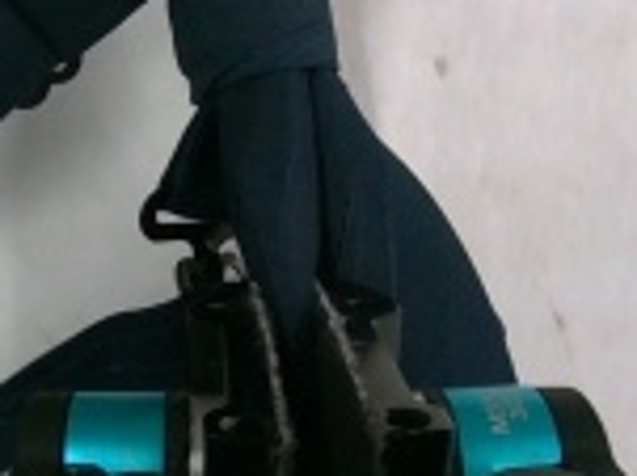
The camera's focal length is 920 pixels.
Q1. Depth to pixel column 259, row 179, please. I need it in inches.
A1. 3.5in

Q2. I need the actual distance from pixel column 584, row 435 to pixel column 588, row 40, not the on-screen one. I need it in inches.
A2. 3.3in

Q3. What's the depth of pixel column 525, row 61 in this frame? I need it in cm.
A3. 14.6cm

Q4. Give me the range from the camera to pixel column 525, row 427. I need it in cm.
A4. 8.0cm

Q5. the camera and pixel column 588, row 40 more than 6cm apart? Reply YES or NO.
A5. YES

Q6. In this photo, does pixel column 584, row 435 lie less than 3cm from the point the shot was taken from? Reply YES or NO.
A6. NO

